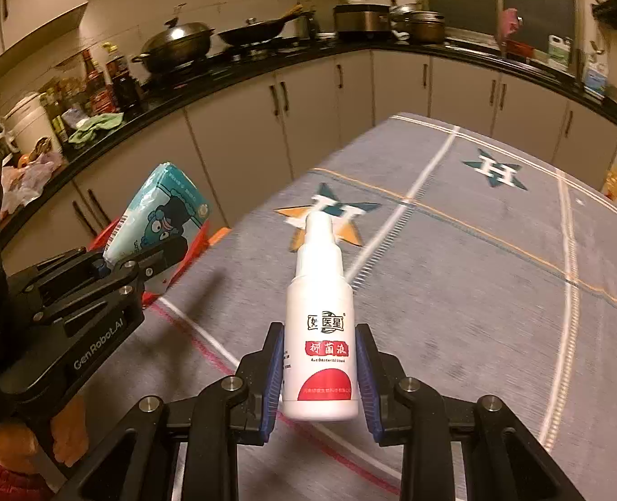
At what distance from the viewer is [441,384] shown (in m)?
0.16

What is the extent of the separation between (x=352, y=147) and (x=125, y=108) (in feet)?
2.73

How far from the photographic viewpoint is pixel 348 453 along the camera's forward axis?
138 millimetres

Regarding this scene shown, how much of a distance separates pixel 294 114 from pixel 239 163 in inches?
13.09

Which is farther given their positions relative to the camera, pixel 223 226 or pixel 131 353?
pixel 223 226

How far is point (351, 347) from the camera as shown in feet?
0.34

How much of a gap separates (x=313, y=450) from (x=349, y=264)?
0.15 m

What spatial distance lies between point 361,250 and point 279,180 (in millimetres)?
1003

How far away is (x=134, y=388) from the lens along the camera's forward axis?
174 mm

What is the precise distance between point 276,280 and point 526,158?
456 millimetres

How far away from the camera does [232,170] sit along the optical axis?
962 mm

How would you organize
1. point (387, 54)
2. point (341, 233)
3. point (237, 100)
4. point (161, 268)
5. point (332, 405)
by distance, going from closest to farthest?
point (332, 405) < point (161, 268) < point (341, 233) < point (237, 100) < point (387, 54)

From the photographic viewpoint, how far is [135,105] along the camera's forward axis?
0.72 metres

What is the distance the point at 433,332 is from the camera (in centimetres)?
18.7

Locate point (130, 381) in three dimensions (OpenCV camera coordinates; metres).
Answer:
(-0.151, 0.108, 0.179)

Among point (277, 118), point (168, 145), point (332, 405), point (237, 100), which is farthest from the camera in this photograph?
point (277, 118)

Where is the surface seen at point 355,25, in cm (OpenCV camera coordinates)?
(25.2, -126.1, 115.7)

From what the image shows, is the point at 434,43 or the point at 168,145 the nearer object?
the point at 168,145

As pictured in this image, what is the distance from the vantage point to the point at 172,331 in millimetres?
209

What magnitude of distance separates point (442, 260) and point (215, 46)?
1474 millimetres

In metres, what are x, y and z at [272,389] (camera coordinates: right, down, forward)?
(-0.012, 0.044, 0.080)

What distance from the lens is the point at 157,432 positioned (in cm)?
5.5

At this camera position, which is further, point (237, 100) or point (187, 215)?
point (237, 100)
